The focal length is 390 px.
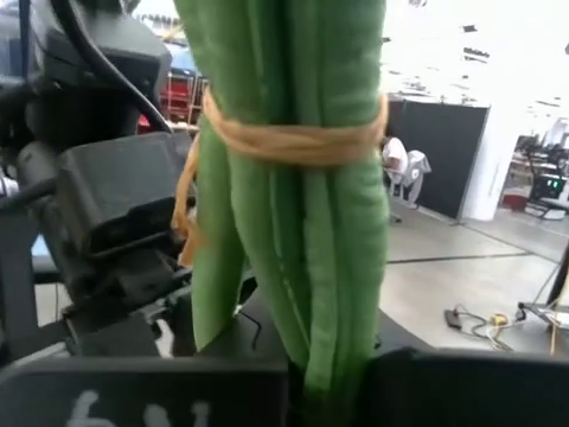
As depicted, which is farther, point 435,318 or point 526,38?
point 526,38

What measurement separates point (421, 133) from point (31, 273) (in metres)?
4.838

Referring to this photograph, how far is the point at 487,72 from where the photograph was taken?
4628mm

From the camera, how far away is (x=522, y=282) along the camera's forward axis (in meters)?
3.601

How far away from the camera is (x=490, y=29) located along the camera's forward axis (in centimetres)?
447.0

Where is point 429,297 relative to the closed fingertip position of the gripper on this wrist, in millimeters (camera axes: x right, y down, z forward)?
(1145, 647, 3041)

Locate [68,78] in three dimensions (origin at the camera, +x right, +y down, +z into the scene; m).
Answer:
(-0.106, -0.066, 0.179)

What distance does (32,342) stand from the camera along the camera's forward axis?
0.147 meters

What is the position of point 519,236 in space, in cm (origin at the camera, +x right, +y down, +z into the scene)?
(284.0, 28.1, 487.2)

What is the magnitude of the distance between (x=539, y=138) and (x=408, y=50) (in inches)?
72.50

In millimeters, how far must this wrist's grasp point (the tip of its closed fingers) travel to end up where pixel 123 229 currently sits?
82

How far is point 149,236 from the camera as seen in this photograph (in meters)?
0.171

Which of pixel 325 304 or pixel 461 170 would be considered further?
pixel 461 170

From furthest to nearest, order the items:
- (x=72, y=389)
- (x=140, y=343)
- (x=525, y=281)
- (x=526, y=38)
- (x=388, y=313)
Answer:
(x=526, y=38) → (x=525, y=281) → (x=388, y=313) → (x=140, y=343) → (x=72, y=389)

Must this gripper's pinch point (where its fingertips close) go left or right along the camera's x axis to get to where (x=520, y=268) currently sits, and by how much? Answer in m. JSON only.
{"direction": "right", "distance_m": 2.303}

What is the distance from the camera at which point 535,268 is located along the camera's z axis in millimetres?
3975

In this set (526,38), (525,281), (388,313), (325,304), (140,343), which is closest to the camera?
(325,304)

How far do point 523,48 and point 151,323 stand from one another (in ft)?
17.825

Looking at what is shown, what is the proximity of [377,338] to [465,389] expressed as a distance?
0.027 m

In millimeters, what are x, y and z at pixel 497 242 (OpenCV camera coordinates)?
(2428, 334, 4592)

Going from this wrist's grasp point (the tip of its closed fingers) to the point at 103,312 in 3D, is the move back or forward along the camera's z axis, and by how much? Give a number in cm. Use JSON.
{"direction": "forward", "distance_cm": 5.5}

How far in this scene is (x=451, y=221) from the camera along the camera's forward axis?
5.135 meters

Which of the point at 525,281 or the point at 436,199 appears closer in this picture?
the point at 525,281

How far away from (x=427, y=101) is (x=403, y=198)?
3.911 feet

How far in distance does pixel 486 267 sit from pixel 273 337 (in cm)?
429.6

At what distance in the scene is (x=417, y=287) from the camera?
3284 mm

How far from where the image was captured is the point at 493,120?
4.507 meters
